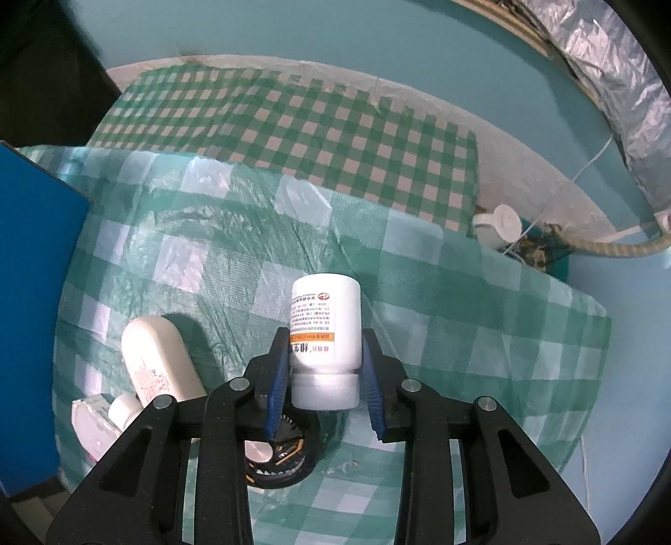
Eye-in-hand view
Operator: How much is the distance from the green checked cloth at pixel (201, 243) to the small white bottle at pixel (325, 354)?
[A] 0.069 meters [B] 0.099 meters [C] 0.140 meters
Robot: B
Operator: I'm about to grab the small white bottle at pixel (325, 354). How wide is it?
[A] 0.062 meters [B] 0.028 meters
Robot: B
Operator: Which one is less deep in the scene, the green checked cloth at pixel (201, 243) or the small white bottle at pixel (325, 354)?
[A] the green checked cloth [B] the small white bottle
Robot: B
